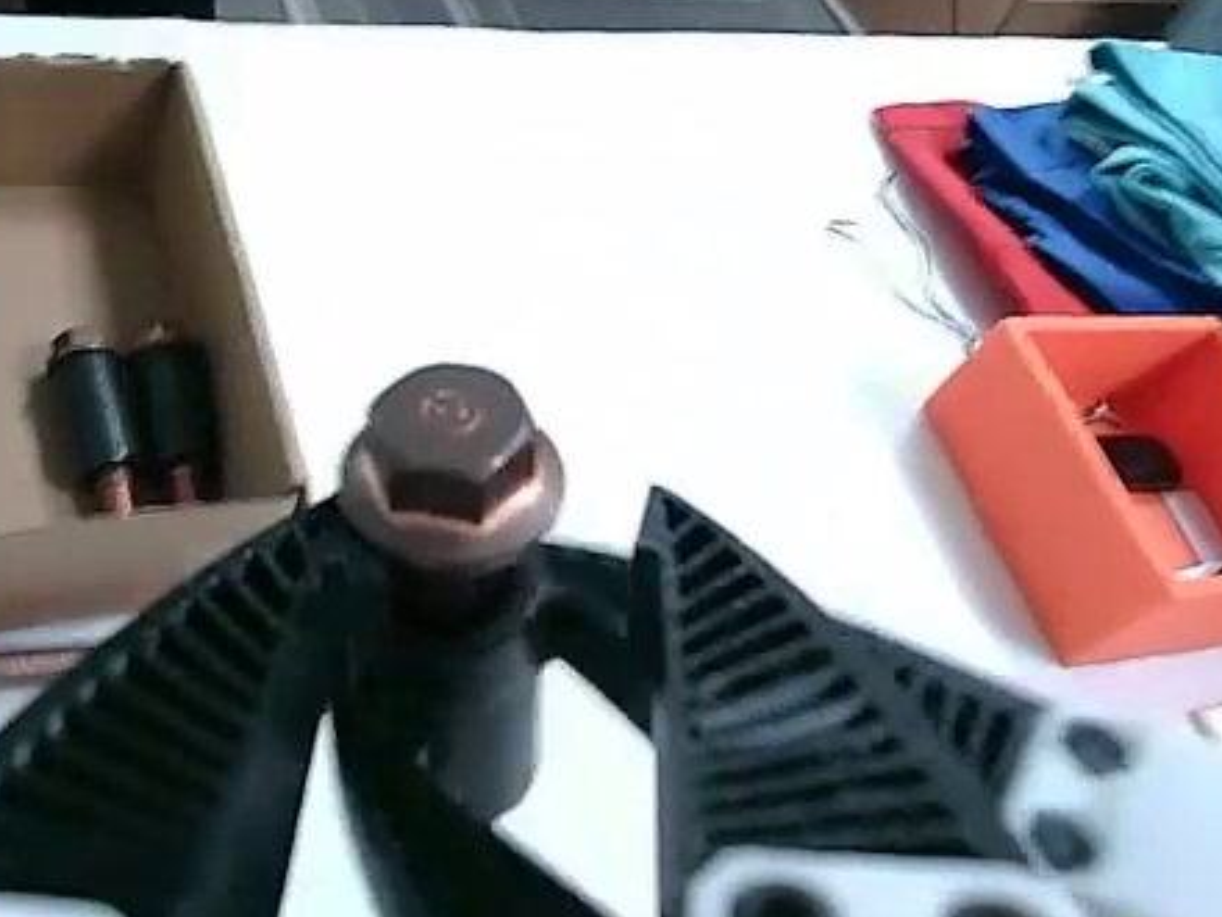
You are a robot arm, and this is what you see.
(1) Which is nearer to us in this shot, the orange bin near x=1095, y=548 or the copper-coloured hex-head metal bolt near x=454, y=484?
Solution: the copper-coloured hex-head metal bolt
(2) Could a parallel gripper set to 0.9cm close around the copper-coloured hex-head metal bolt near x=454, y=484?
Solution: no
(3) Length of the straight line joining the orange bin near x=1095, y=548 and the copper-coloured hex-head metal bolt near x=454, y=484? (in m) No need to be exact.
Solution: about 0.33m
